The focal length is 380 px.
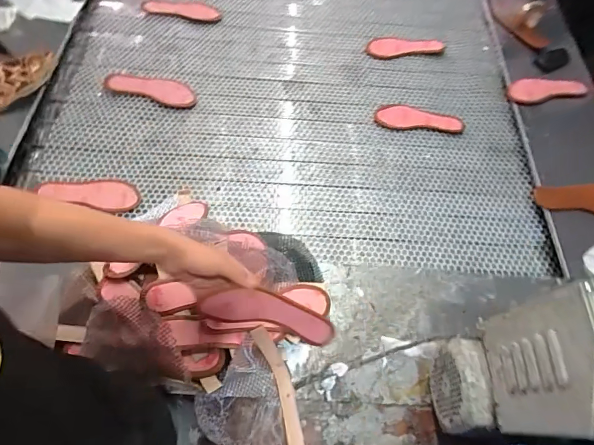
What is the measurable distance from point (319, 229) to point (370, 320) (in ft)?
0.758

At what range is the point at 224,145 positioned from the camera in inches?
36.74

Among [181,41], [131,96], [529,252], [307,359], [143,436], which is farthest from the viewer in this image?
[181,41]

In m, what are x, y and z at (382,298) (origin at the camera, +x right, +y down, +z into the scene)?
(0.167, 0.150, 0.747)

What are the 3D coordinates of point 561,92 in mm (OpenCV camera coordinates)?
(696, -342, 1007)

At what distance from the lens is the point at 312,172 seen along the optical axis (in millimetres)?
914

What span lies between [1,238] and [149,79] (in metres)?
0.696

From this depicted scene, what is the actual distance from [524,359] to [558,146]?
69.4 centimetres

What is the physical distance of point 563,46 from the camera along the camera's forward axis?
1118 millimetres

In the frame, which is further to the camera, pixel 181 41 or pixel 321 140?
pixel 181 41

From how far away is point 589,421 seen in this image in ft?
1.200

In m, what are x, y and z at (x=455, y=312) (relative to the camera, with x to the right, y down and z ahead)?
(0.307, 0.174, 0.740)

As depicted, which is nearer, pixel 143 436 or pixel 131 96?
pixel 143 436

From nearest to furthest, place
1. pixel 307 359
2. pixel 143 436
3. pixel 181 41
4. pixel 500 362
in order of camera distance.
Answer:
1. pixel 143 436
2. pixel 500 362
3. pixel 307 359
4. pixel 181 41

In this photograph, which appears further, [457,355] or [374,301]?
[374,301]

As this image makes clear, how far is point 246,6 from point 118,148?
0.592m

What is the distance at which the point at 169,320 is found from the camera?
610 mm

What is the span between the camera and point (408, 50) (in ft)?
3.632

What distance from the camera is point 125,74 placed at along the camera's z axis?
980 mm

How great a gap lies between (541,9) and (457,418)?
115.7cm

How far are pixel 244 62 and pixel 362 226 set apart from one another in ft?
1.840

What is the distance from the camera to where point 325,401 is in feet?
2.120

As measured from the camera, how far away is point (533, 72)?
1.108 meters
